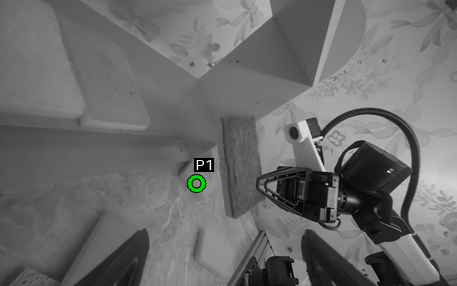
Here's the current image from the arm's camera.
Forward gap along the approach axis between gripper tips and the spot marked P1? 310 mm.
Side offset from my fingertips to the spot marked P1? 76 mm left.
